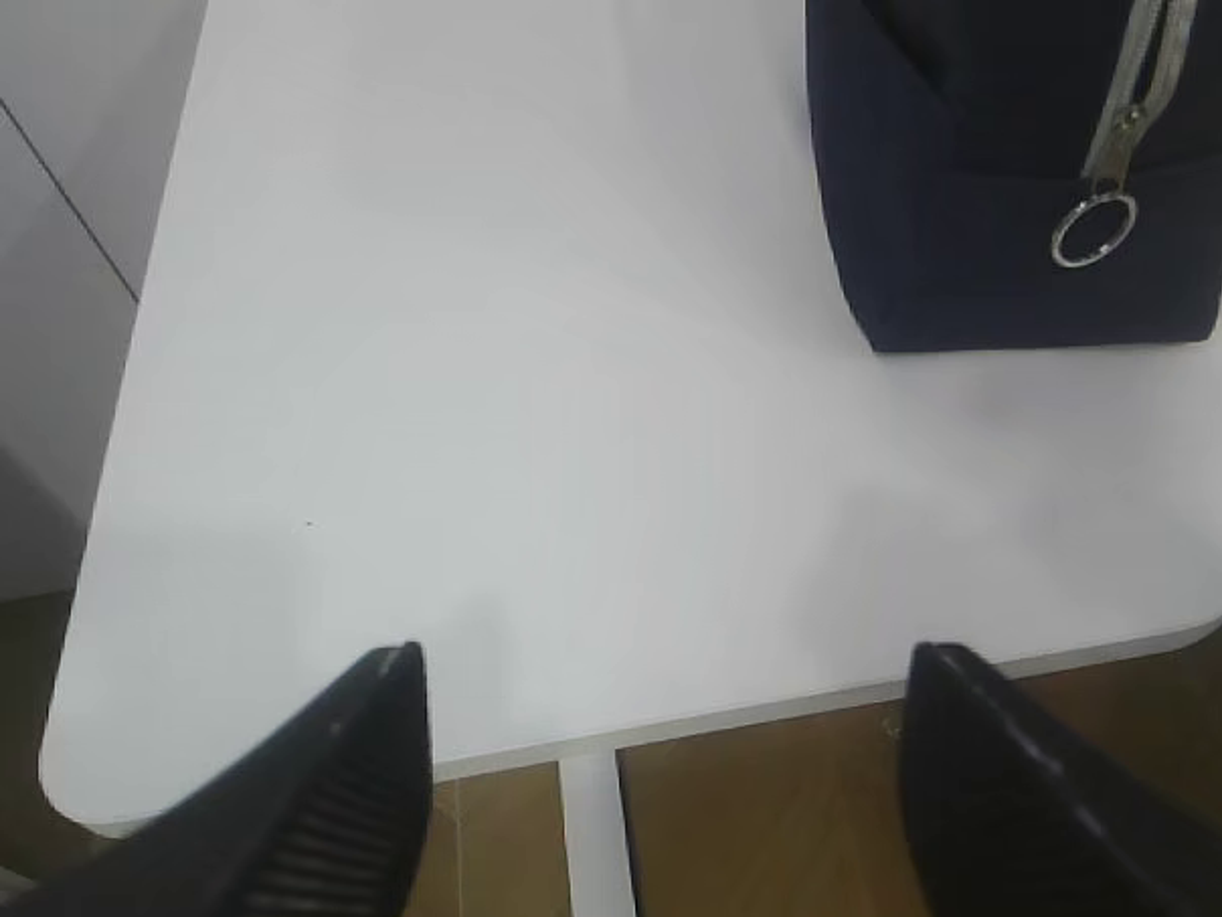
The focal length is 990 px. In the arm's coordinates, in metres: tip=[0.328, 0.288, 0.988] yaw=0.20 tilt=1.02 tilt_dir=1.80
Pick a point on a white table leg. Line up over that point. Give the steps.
White table leg: pixel (601, 873)
Where the gripper would land: below the image
Error right in the image ≈ -0.032 m
Error up in the image ≈ 0.049 m
Image right, in the arm's axes = (cos(yaw), sin(yaw)) = (cos(0.20), sin(0.20)) = (0.980, 0.199)
Image up, in the arm's axes = (-sin(yaw), cos(yaw)) = (-0.199, 0.980)
Move = error right × image right + error up × image up = -0.032 × (0.980, 0.199) + 0.049 × (-0.199, 0.980) = (-0.041, 0.042) m
Goal = tip + move = (0.328, 0.288) + (-0.041, 0.042) = (0.287, 0.330) m
Length of the move = √((-0.041)² + 0.042²) = 0.059 m
Already lined up (within 0.02 m)? 0.059 ≥ 0.02, so no
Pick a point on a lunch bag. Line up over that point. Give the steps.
Lunch bag: pixel (1032, 171)
Where the gripper would land: below the image
Error right in the image ≈ 0.113 m
Error up in the image ≈ 0.215 m
Image right, in the arm's axes = (cos(yaw), sin(yaw)) = (cos(0.20), sin(0.20)) = (0.980, 0.199)
Image up, in the arm's axes = (-sin(yaw), cos(yaw)) = (-0.199, 0.980)
Move = error right × image right + error up × image up = 0.113 × (0.980, 0.199) + 0.215 × (-0.199, 0.980) = (0.068, 0.233) m
Goal = tip + move = (0.328, 0.288) + (0.068, 0.233) = (0.396, 0.521) m
Length of the move = √(0.068² + 0.233²) = 0.243 m
Already lined up (within 0.02 m)? 0.243 ≥ 0.02, so no
